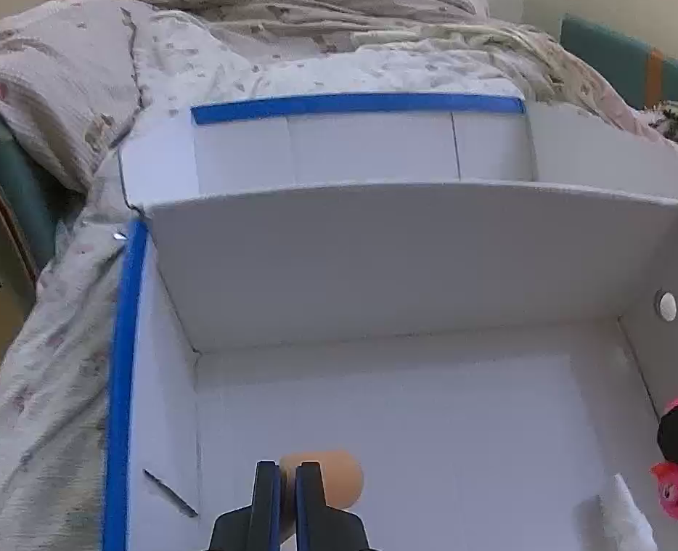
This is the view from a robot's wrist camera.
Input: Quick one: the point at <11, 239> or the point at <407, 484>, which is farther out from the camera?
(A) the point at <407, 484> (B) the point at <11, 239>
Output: (B) the point at <11, 239>
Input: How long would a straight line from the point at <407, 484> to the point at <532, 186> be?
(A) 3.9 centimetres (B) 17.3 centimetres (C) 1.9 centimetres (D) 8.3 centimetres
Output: (B) 17.3 centimetres
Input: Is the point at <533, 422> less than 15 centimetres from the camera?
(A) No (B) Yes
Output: (A) No
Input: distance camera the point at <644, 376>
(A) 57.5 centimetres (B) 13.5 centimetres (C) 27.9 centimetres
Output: (C) 27.9 centimetres
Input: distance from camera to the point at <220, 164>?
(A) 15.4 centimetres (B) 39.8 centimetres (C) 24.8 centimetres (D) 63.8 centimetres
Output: (B) 39.8 centimetres
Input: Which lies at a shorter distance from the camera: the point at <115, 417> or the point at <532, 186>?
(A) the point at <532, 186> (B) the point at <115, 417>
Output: (B) the point at <115, 417>
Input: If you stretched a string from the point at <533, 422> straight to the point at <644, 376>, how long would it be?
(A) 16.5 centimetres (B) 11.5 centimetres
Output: (B) 11.5 centimetres
